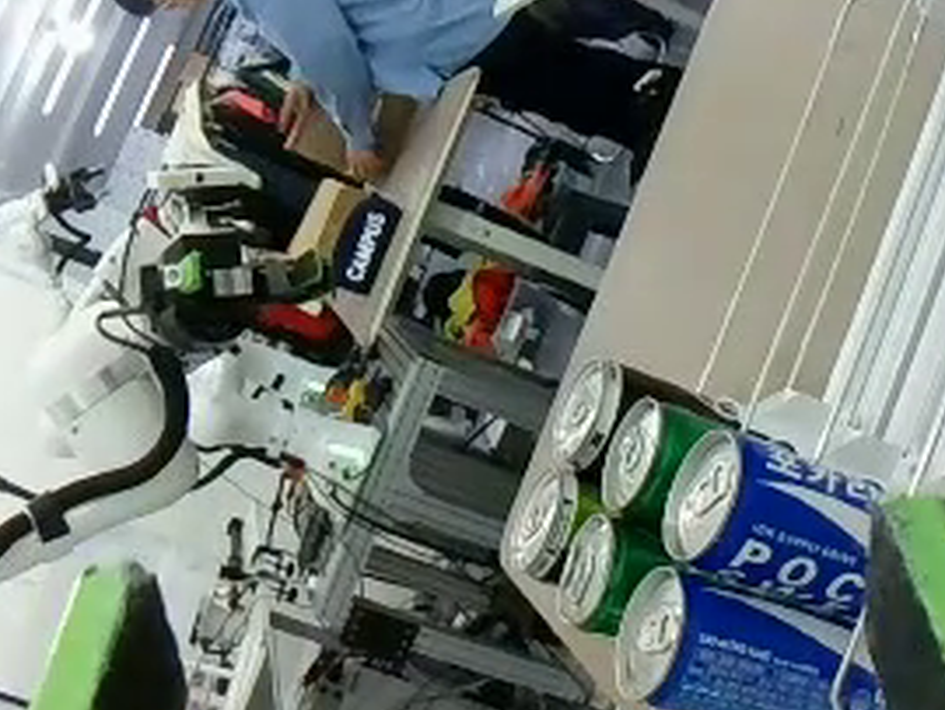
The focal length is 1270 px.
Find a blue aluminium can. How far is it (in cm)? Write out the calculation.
Position in the image: (764, 519)
Endpoints: (751, 589), (796, 456)
Apparent span = √((796 − 751)² + (589 − 456)²) = 140 px
Actual span ≈ 5.3 cm
Distance = focal length × actual span / apparent span = 1270 × 5.3 / 140 = 48.1 cm
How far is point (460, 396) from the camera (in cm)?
269.8
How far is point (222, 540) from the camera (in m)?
3.59
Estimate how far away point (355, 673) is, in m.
3.29
